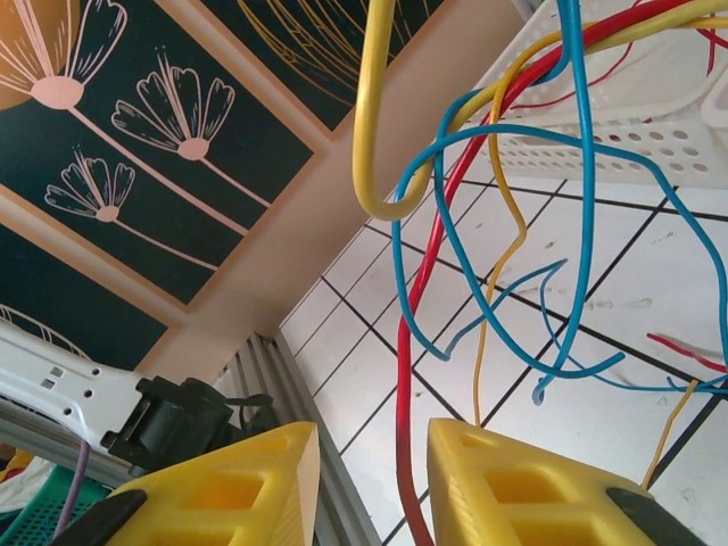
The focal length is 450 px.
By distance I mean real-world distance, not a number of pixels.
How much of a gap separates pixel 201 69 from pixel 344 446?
52.8cm

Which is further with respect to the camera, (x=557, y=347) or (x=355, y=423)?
(x=355, y=423)

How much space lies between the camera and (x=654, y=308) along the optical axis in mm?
267

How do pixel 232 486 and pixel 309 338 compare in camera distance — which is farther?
pixel 309 338

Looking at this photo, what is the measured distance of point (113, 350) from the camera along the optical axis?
2.191ft

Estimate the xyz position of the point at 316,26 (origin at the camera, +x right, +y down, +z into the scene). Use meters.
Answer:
(-0.069, -0.367, 0.652)

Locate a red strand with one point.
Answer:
(404,454)

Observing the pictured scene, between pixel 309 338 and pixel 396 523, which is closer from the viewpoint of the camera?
pixel 396 523

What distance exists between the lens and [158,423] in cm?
36.1

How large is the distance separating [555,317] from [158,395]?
31.7 centimetres

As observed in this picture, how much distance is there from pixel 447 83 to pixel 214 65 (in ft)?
1.196

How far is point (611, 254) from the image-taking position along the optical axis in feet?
1.031

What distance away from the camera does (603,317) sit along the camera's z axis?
0.945 ft

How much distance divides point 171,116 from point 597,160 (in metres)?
0.539

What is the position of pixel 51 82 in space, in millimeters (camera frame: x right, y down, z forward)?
(-392, -245, 559)

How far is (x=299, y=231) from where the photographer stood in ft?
2.348

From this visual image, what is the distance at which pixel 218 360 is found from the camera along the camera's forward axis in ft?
2.379

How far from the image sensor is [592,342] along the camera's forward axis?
28.3 cm
